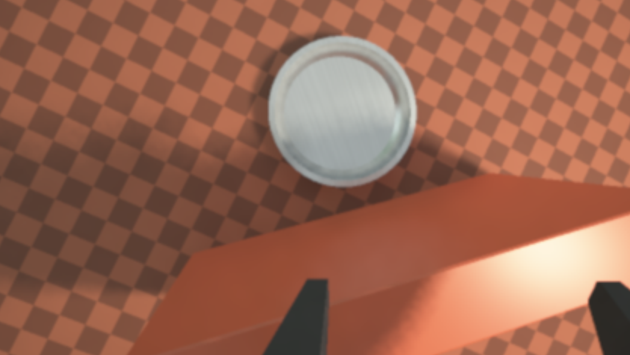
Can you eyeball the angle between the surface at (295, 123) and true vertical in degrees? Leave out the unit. 90
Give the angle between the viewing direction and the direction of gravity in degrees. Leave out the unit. 7
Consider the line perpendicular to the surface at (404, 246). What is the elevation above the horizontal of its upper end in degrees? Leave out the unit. 0
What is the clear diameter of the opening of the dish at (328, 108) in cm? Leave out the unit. 7.5
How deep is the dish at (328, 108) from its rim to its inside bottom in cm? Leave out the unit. 1.1
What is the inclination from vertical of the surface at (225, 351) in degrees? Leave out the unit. 90
